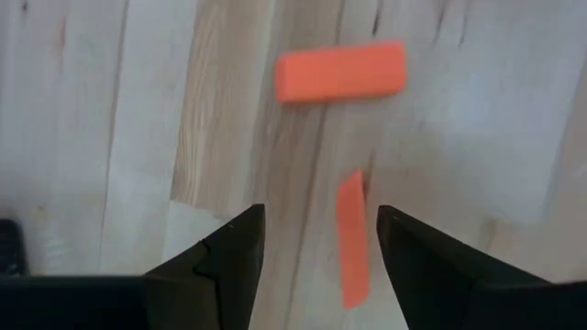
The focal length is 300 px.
### From the tips of the fingers, how far forward along the approach axis is the orange stick seen at x=353, y=242 in centimetres?
2.5

### teleop check: sideways distance from claw to the orange stick seen at x=353, y=242 in centimetres?
right 1.8

### quick one: wrist camera frame, up or down for the fingers to point at the orange stick seen at x=353, y=242
down

